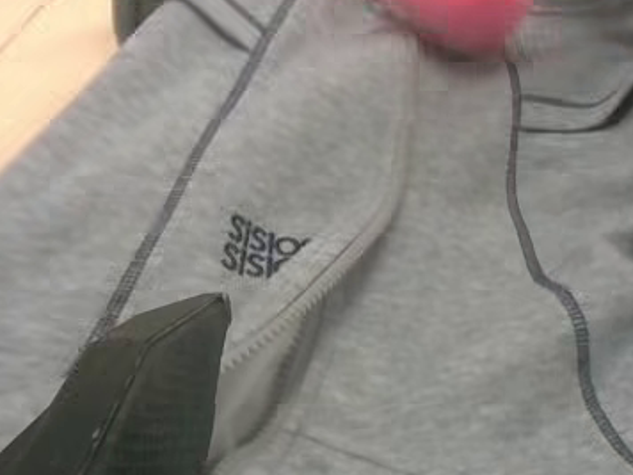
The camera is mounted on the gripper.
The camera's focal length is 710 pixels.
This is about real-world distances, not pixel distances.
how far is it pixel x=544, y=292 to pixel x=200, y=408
7.2 inches
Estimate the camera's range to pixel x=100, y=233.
8.8 inches
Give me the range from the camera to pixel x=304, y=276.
9.0 inches
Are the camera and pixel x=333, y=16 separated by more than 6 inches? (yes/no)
Yes
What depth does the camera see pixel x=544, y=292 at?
9.7 inches
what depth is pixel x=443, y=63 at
13.0 inches
